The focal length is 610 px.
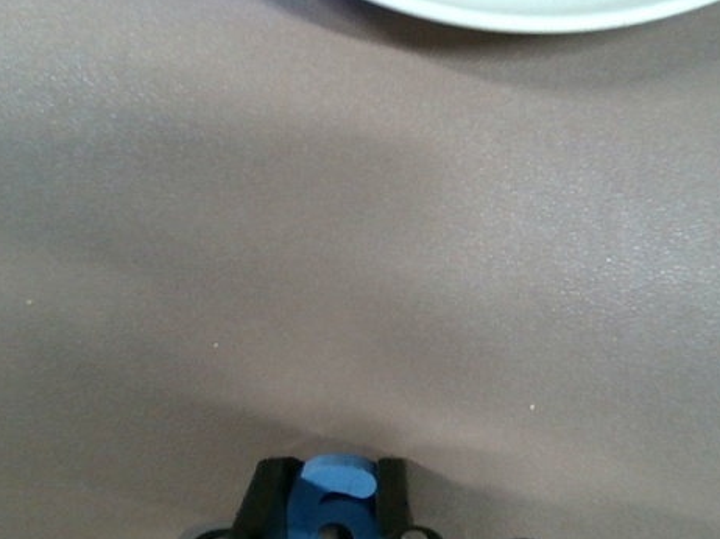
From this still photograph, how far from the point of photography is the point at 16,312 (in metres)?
0.16

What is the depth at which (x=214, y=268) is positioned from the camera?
154 mm

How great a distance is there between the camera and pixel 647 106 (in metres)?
0.15

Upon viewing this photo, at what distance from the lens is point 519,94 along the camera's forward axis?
0.15 metres

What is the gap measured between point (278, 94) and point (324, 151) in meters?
0.02

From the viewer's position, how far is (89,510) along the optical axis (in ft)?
0.53

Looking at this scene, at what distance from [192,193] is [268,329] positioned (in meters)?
0.04

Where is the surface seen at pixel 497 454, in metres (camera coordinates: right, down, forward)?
(0.036, 0.048, 0.155)

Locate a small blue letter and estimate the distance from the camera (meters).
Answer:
(332, 524), 0.154 meters

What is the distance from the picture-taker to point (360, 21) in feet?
0.48

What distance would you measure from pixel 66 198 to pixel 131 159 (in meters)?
0.02

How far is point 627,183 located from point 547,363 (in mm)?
49

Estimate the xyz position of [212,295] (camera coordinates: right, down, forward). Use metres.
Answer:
(-0.037, 0.007, 0.154)

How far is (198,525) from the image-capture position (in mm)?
161

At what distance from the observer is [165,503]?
0.16m
